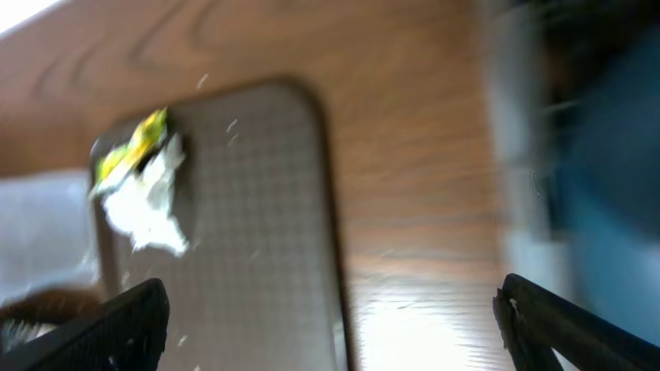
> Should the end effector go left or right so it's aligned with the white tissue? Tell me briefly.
With the gripper as reference, the white tissue sits to the left.
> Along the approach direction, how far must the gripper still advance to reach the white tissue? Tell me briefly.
Along the tool axis, the white tissue sits beyond the tool tip by 22.3cm.
